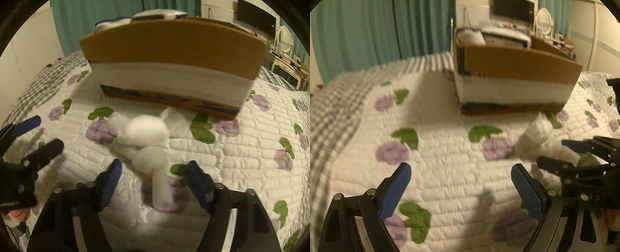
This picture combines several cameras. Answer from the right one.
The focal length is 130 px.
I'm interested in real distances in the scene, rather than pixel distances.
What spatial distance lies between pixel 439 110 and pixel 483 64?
7.9 centimetres

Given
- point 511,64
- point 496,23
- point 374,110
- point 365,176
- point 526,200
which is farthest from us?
point 496,23

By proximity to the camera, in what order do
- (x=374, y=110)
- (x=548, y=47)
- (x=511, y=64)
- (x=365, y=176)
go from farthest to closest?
(x=548, y=47), (x=374, y=110), (x=511, y=64), (x=365, y=176)

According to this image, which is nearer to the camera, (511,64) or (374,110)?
(511,64)

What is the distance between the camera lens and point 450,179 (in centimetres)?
10.4

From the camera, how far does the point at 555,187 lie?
102mm

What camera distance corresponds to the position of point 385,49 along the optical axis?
1.172 m

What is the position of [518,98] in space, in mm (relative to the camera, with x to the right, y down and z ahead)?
(73, -38, 170)

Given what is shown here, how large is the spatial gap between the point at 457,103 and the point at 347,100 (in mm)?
216

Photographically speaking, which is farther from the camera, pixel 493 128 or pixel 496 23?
pixel 496 23

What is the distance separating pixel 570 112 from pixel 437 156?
231mm

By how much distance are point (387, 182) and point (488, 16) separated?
216.0cm

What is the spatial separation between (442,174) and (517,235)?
0.080 metres

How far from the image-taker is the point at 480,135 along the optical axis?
142mm

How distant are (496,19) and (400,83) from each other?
80.38 inches

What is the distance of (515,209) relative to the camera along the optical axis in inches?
3.30

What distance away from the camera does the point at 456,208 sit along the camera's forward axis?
0.085 metres

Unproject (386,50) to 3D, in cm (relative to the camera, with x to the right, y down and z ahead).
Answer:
(-92.7, -90.9, 120.0)

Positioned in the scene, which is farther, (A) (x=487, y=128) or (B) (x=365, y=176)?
(A) (x=487, y=128)

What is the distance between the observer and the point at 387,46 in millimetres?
1195

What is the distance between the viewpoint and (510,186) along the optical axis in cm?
9.9

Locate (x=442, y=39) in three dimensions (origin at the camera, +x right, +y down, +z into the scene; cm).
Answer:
(-32.0, -130.0, 166.3)

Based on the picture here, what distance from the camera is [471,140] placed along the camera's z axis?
13.6 cm
